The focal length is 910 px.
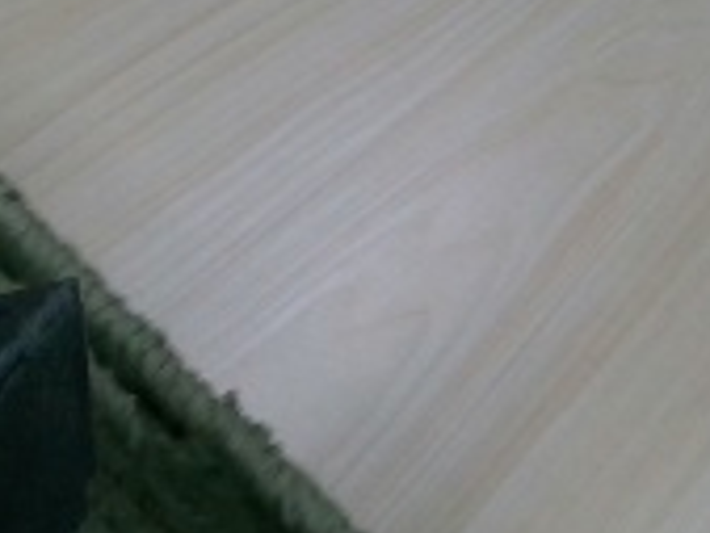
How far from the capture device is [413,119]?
1.015ft

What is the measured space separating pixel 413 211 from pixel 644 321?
0.078 metres

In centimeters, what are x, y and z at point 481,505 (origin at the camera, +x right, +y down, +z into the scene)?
(3.3, 6.3, 24.1)

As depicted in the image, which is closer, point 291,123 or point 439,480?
point 439,480

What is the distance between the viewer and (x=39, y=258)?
0.128 meters

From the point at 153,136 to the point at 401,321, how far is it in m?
0.101

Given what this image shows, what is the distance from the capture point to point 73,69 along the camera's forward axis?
12.00 inches

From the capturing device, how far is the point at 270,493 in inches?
4.62

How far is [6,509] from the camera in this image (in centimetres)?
7.6

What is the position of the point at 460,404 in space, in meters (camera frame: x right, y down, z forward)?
(0.029, 0.039, 0.256)

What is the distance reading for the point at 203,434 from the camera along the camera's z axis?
0.122m

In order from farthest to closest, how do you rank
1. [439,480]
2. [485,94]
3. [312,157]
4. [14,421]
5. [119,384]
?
[485,94]
[312,157]
[439,480]
[119,384]
[14,421]

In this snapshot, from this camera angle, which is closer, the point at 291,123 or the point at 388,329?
the point at 388,329

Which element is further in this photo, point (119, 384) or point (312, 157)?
point (312, 157)

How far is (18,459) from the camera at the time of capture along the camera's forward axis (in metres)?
0.079

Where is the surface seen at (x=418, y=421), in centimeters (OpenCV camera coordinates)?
(1.7, 4.3, 25.2)

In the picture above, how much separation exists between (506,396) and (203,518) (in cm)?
11.7

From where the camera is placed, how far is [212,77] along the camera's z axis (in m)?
0.309

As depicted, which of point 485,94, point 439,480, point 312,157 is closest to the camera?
point 439,480

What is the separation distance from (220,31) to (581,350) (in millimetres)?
166

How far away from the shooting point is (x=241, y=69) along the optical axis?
0.313 m

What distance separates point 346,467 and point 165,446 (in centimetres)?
10.4

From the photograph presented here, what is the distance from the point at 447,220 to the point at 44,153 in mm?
129
